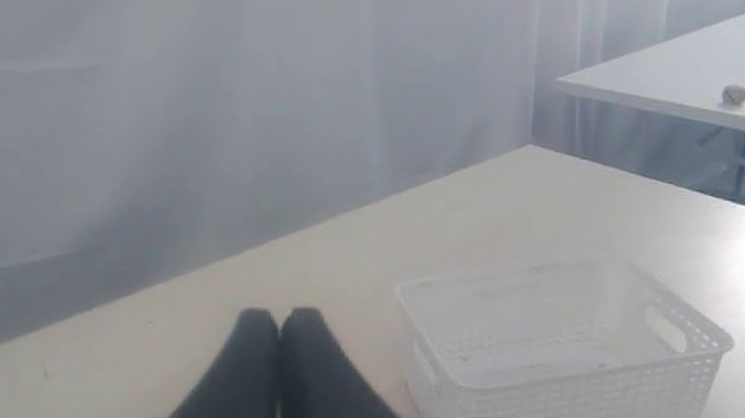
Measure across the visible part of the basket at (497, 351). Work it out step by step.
Physical size: about 22.4 cm
Edges: (408, 384), (732, 347)
Apparent size = sqrt((732 - 408)^2 + (384 - 347)^2) = 326 px
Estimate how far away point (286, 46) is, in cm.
111.3
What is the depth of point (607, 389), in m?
0.49
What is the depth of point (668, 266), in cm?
76.9
